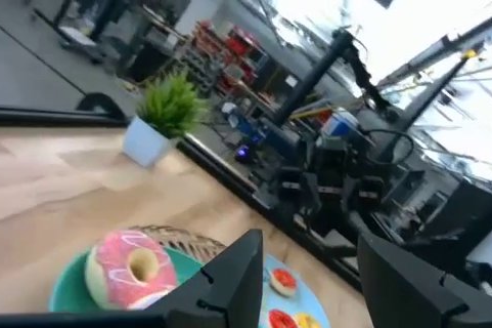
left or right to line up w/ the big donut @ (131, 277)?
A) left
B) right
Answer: A)
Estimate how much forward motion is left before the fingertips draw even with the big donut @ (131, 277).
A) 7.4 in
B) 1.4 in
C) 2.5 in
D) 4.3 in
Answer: D)
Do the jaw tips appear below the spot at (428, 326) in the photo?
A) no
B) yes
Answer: A)
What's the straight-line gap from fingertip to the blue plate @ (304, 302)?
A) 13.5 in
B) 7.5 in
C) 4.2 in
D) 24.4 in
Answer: A)
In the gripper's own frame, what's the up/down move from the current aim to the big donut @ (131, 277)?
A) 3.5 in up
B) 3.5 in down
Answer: B)
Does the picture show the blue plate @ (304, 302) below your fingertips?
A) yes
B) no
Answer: A)
